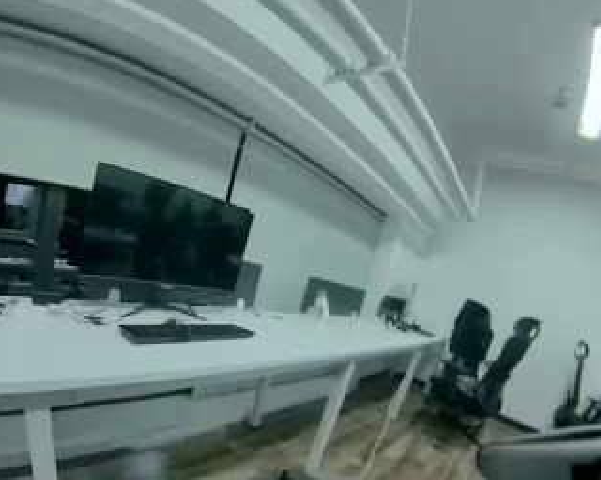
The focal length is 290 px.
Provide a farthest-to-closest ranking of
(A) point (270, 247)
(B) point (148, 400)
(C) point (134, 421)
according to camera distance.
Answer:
(A) point (270, 247) > (B) point (148, 400) > (C) point (134, 421)

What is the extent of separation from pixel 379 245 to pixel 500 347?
170.6 cm

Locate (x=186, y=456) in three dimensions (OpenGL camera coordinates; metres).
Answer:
(-0.561, -1.033, -1.068)

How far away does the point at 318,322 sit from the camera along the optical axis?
5.368 ft

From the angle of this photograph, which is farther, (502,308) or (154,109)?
(502,308)

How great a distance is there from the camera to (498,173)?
324.5 centimetres

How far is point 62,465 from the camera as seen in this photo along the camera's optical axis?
72.5 cm

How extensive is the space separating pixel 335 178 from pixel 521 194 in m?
2.342

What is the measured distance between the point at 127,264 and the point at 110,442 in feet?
2.937

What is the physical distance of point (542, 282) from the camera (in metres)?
2.609

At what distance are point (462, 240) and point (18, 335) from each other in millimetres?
3833

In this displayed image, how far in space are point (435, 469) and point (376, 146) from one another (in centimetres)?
228.5

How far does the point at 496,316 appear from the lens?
2.779 metres

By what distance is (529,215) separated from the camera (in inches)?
114.55

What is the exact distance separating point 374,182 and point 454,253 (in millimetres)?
1648

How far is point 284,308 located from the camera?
2050 millimetres

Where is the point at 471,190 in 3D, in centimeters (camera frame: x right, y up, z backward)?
(199.5, 66.7, -329.0)

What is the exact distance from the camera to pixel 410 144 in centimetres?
200.5

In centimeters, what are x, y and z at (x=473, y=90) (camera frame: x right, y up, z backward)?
(145.2, 134.2, -231.8)

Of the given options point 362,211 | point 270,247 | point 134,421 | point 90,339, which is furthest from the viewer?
point 362,211

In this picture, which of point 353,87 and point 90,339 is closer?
point 90,339

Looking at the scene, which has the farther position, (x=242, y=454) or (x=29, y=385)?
(x=242, y=454)

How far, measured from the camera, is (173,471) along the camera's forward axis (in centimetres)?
93.9
